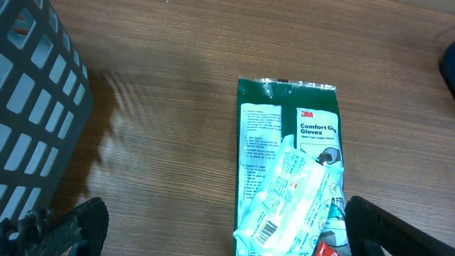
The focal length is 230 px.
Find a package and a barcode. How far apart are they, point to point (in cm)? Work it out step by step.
Package: at (283, 221), depth ≈ 22.4 cm
Barcode: at (269, 228), depth ≈ 22.4 cm
Gap in the image plane ≈ 1.5 cm
Depth gap = 22.4 - 22.4 = 0.0 cm
Total distance = √(gap in the image plane² + depth gap²) = √(1.5² + 0.0²) = 1.5 cm
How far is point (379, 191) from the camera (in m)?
0.286
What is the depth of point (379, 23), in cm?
38.2
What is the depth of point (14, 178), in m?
0.165
